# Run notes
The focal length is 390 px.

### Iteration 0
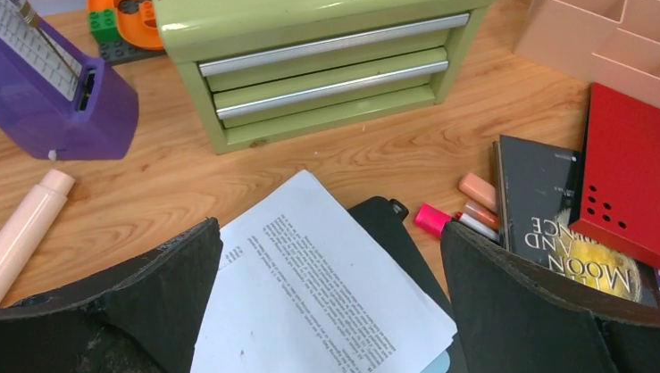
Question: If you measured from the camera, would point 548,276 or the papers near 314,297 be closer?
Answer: point 548,276

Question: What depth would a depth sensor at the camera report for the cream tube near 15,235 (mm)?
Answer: 360 millimetres

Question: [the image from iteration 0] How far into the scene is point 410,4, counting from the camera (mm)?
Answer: 308 millimetres

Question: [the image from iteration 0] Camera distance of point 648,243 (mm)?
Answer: 350 millimetres


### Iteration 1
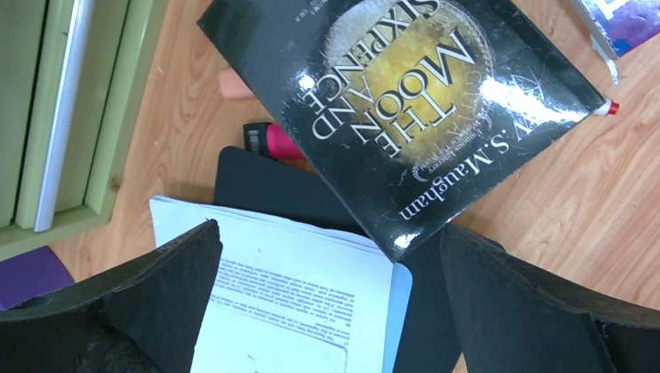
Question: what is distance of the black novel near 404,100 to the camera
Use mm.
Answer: 232 millimetres

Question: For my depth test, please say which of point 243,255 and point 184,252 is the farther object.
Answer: point 243,255

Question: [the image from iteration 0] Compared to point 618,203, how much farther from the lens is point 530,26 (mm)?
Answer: 101 millimetres

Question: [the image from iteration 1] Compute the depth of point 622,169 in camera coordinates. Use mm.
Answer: 231 millimetres

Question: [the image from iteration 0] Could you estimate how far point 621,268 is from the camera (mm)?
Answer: 360 millimetres

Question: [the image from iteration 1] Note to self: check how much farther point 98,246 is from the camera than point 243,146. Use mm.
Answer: 88 millimetres

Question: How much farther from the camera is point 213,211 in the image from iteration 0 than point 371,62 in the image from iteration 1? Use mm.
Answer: 168 millimetres

